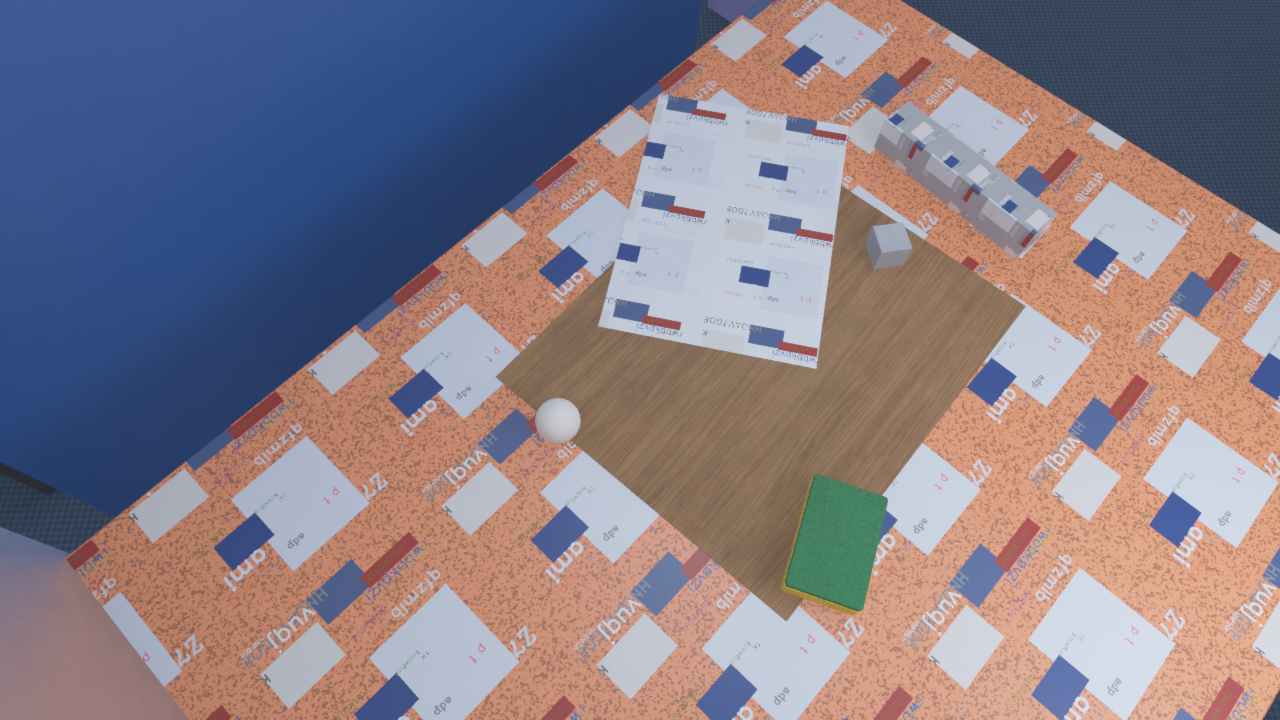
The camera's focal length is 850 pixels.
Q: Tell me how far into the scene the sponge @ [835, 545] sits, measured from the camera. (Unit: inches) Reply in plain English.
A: It's about 27.5 inches away.
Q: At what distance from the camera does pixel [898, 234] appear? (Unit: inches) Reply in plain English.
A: 32.5 inches from the camera.
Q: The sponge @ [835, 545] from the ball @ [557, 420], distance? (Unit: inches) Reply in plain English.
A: They're about 10.0 inches apart.
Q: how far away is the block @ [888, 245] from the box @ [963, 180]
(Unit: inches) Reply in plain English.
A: I'd say 4.2 inches.
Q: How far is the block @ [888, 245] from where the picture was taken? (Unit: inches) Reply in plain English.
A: Around 32.3 inches.
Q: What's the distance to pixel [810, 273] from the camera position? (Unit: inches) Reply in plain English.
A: I'd estimate 33.2 inches.
